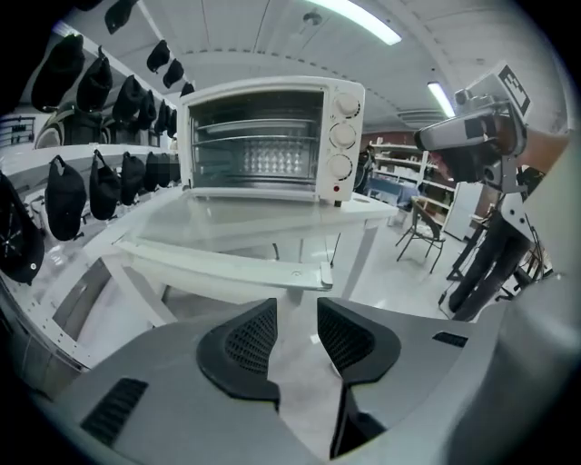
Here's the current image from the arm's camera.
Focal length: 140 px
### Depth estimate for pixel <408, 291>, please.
38.3 in.

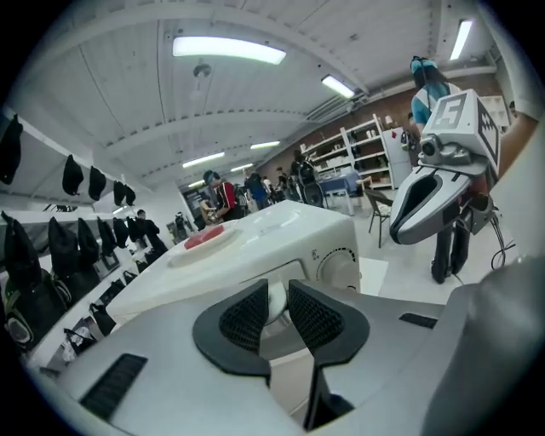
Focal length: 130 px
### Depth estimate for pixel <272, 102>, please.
97.7 in.

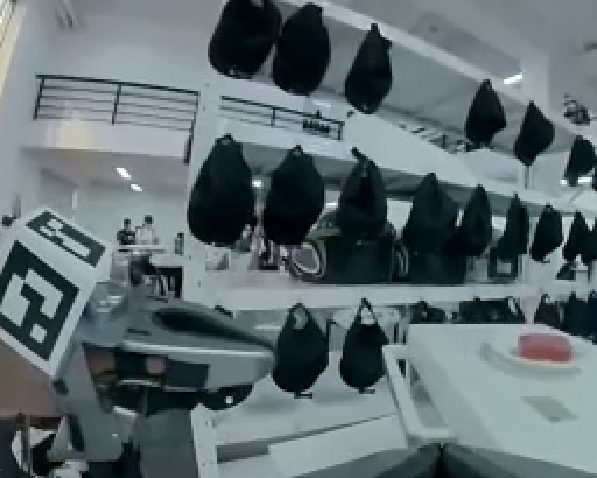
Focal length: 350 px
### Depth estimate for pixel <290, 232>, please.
37.9 in.

